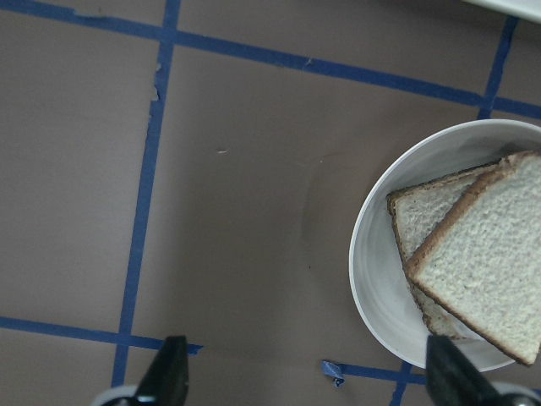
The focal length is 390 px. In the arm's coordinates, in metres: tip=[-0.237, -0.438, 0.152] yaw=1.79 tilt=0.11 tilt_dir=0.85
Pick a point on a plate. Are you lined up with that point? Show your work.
Plate: at (465, 145)
Going straight down, the gripper lands at: (277, 239)
Error right in the picture ≈ 0.137 m
Error up in the picture ≈ 0.070 m
Picture right, in the arm's axes = (cos(yaw), sin(yaw)) = (cos(1.79), sin(1.79)) = (-0.217, 0.976)
Picture up, in the arm's axes = (-sin(yaw), cos(yaw)) = (-0.976, -0.217)
Move = error right × picture right + error up × picture up = 0.137 × (-0.217, 0.976) + 0.070 × (-0.976, -0.217) = (-0.098, 0.119) m
New position = tip + move = (-0.237, -0.438) + (-0.098, 0.119) = (-0.335, -0.319) m
Distance to move = √((-0.098)² + 0.119²) = 0.154 m
Lined up (within 0.02 m)? 0.154 ≥ 0.02, so no
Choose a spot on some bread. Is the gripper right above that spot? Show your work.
Bread: at (478, 264)
Going straight down, the gripper lands at: (277, 239)
Error right in the picture ≈ 0.143 m
Error up in the picture ≈ -0.015 m
Picture right, in the arm's axes = (cos(yaw), sin(yaw)) = (cos(1.79), sin(1.79)) = (-0.217, 0.976)
Picture up, in the arm's axes = (-sin(yaw), cos(yaw)) = (-0.976, -0.217)
Move = error right × picture right + error up × picture up = 0.143 × (-0.217, 0.976) + (-0.015) × (-0.976, -0.217) = (-0.016, 0.143) m
New position = tip + move = (-0.237, -0.438) + (-0.016, 0.143) = (-0.253, -0.295) m
Distance to move = √((-0.016)² + 0.143²) = 0.144 m
Lined up (within 0.02 m)? 0.144 ≥ 0.02, so no
